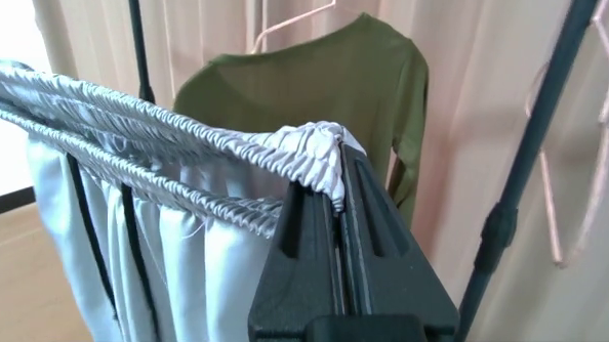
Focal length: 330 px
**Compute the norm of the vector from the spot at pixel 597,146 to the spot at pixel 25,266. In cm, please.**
Roughly 178.9 cm.

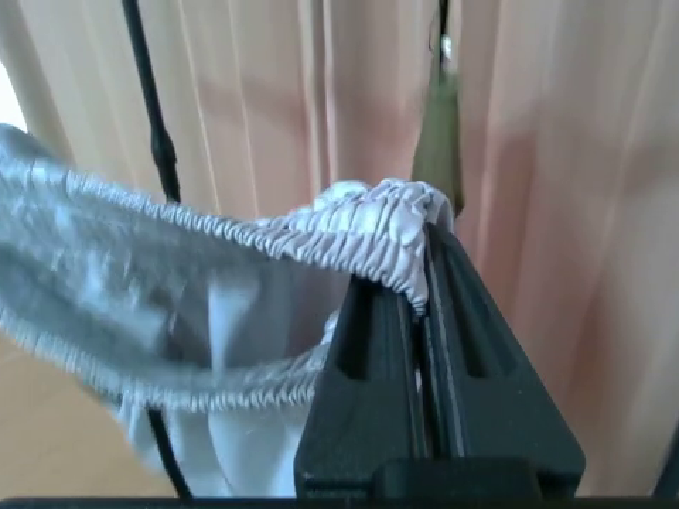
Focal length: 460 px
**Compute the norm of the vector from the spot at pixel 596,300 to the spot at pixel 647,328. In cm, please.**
Roughly 7.8 cm.

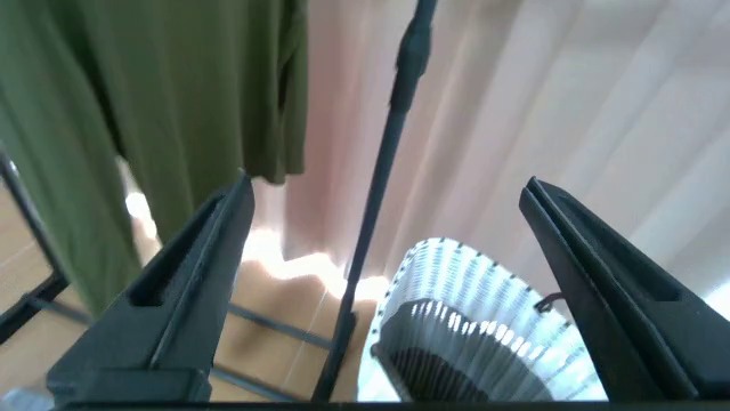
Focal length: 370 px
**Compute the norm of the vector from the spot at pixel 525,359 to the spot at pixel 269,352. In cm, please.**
Roughly 55.8 cm.

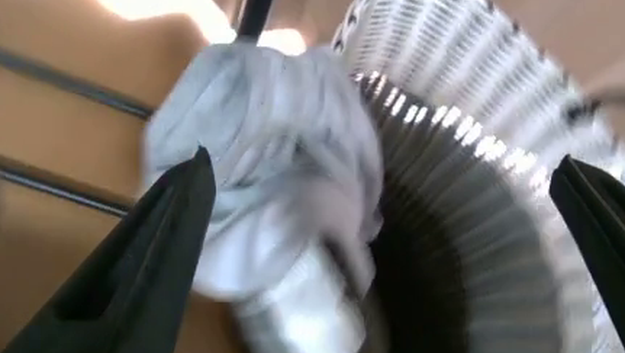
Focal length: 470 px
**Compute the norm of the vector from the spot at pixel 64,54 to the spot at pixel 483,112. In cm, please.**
Roughly 58.2 cm.

